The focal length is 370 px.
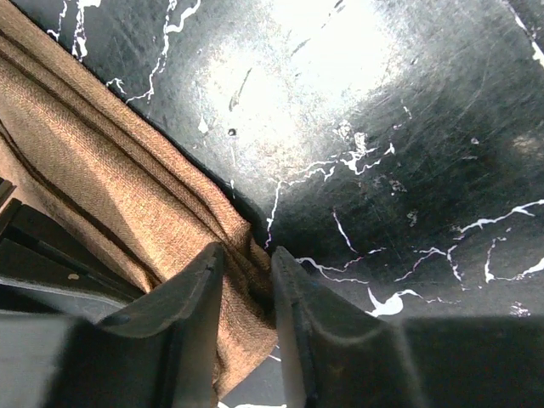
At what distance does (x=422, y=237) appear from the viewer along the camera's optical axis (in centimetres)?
12.2

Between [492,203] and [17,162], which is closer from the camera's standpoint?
[492,203]

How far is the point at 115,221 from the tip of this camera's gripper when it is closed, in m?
0.07

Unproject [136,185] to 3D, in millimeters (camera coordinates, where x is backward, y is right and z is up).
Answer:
(-156, -59, 8)

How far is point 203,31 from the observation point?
13.1 centimetres

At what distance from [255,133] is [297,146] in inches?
0.68

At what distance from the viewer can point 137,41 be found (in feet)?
0.47

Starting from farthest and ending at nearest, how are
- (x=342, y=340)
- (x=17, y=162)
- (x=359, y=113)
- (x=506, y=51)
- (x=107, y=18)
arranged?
(x=17, y=162) > (x=107, y=18) > (x=359, y=113) > (x=506, y=51) > (x=342, y=340)

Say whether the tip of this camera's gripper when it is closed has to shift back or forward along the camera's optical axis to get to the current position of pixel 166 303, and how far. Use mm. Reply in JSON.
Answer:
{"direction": "back", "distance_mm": 65}

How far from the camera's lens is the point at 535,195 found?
0.10 meters

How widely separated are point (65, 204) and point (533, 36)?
19.8 cm

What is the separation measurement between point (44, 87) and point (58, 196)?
0.06 m

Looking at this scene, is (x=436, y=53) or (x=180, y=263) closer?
(x=436, y=53)

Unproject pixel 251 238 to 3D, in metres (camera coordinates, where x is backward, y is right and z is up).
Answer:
(-0.154, -0.009, -0.014)

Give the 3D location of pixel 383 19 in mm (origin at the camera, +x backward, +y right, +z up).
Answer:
(-105, 31, 52)

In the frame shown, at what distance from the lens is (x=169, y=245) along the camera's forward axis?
0.527ft

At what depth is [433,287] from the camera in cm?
12.7

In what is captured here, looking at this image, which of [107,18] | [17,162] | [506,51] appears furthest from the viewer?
[17,162]

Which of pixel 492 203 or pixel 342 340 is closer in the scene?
pixel 342 340

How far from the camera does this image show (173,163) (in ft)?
0.51

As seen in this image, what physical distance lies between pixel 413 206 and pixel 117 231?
13.6 cm

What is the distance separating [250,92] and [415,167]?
6.1cm

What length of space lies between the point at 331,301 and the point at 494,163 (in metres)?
0.06

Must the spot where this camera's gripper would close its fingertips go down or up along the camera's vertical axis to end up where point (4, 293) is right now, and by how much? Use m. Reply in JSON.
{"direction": "down", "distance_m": 0.021}

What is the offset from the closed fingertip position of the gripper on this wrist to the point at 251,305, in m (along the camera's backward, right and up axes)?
(-0.003, 0.002, -0.023)

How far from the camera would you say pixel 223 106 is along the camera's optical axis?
0.14 m

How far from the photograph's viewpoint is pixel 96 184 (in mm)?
167
